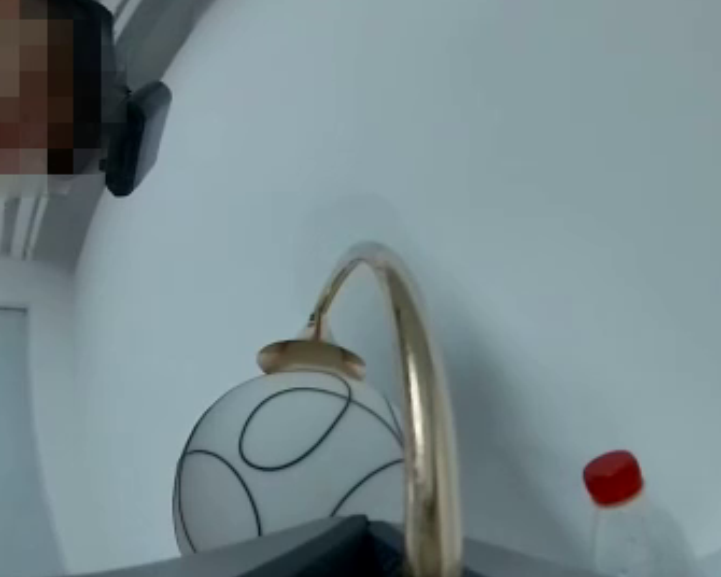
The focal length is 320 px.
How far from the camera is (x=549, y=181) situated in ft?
1.153

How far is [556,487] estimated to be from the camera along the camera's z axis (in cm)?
27.6

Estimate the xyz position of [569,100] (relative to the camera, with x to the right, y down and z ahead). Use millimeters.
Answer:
(251, -245, 351)

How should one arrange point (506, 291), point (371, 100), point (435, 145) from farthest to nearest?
point (371, 100), point (435, 145), point (506, 291)

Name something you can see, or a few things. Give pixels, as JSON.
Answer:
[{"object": "globe", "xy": [289, 457]}, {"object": "arc stem", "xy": [418, 438]}, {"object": "red-capped water bottle", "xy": [627, 526]}]

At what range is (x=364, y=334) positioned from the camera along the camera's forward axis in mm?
447

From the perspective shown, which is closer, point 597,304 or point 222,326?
point 597,304

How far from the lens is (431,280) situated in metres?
0.410

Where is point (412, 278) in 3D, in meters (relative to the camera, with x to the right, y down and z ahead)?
(0.066, -0.013, 0.422)

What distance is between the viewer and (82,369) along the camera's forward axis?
1.403 m

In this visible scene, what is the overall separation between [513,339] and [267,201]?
49.8cm

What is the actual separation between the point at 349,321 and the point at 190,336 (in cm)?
45.8

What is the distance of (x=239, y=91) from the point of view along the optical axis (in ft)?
2.570

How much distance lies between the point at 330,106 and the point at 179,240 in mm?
517

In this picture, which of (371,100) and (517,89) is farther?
(371,100)

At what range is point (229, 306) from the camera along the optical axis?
63.6 centimetres

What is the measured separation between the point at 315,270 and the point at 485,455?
365 mm

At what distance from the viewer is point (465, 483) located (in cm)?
33.1
